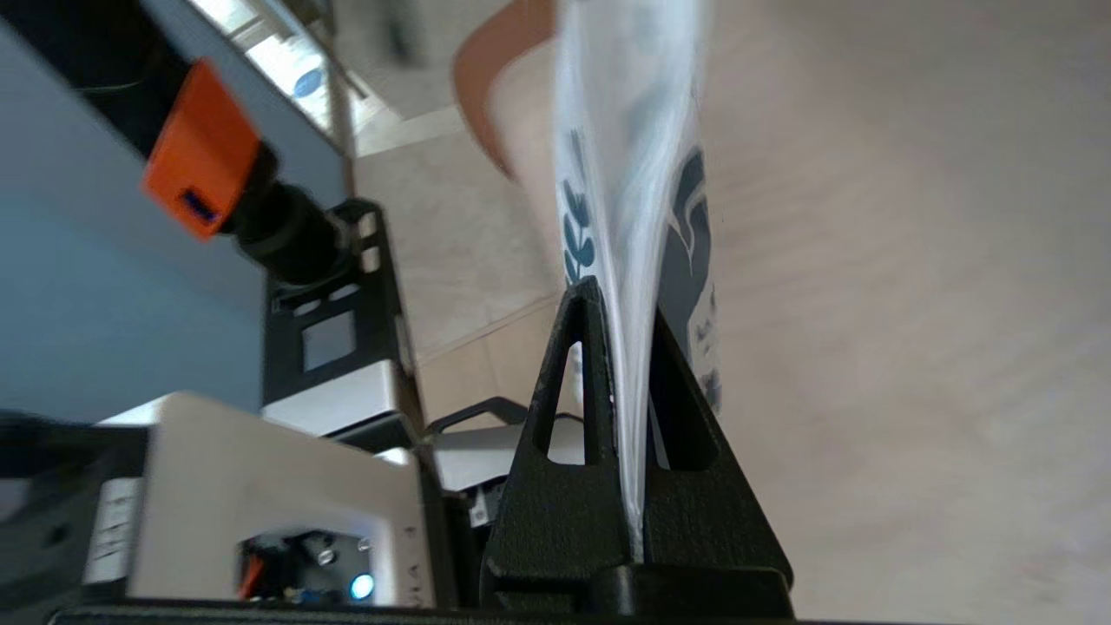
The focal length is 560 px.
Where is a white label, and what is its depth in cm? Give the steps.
Pixel: (109, 545)
Endpoints: (104, 581), (122, 478)
Apparent size = sqrt((122 - 104)^2 + (581 - 478)^2) = 105 px
Real size: about 4.1 cm
Distance = focal length * real size / apparent size = 560 * 4.1 / 105 = 21.9 cm
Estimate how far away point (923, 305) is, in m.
0.225
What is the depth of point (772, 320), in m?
0.247
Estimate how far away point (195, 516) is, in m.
0.258
